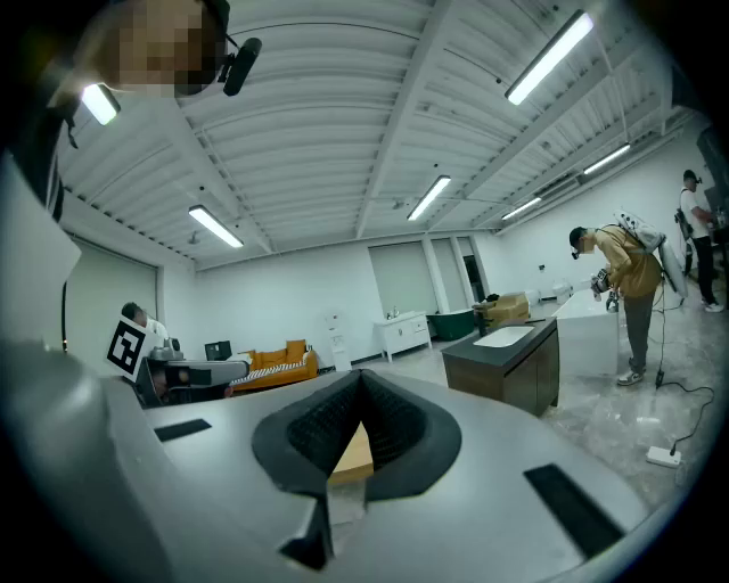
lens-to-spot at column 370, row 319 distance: 3.75 m
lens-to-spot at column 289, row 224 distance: 2.94 m
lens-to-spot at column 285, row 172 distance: 1.76 m
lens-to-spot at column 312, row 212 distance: 2.76 m
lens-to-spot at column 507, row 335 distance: 1.02 m
